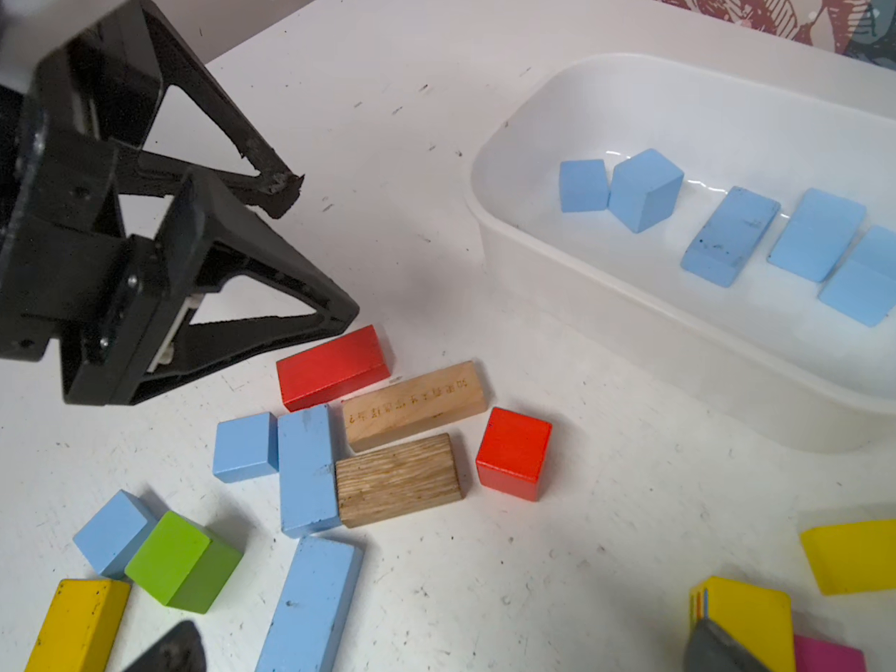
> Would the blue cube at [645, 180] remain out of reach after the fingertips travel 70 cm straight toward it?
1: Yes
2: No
2
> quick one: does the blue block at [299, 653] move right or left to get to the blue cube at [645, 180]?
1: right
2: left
1
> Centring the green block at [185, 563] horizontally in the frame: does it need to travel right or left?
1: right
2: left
1
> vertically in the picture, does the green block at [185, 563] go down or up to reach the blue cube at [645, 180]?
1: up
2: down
1
